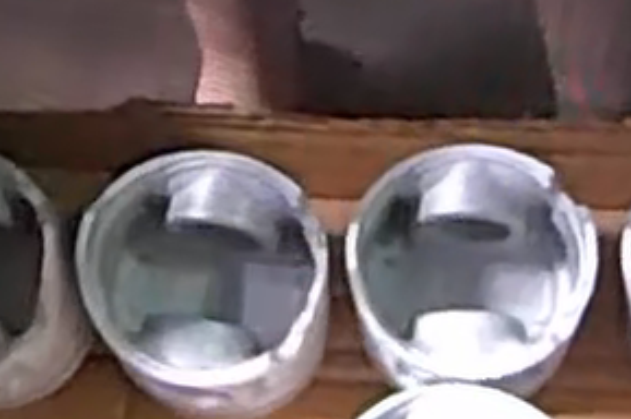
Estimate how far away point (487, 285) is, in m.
0.591
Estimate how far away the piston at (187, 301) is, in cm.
61.7
